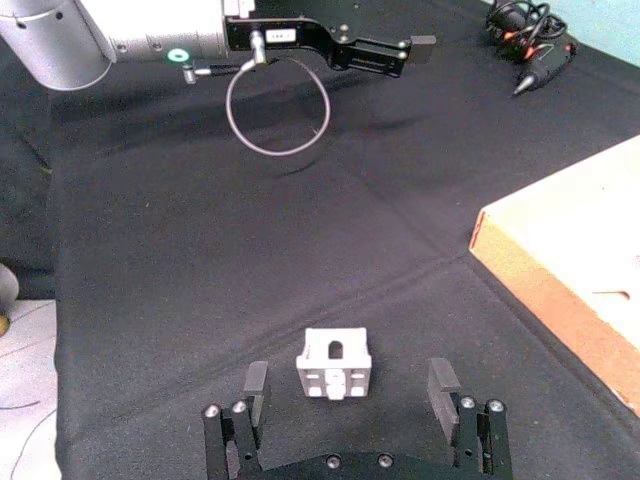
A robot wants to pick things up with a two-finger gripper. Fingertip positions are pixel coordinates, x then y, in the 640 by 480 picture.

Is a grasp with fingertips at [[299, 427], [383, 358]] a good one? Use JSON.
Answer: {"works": false, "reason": "blocked"}

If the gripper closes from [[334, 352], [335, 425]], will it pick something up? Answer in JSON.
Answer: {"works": true}

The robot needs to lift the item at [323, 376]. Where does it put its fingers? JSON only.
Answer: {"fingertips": [[269, 381], [405, 390]]}

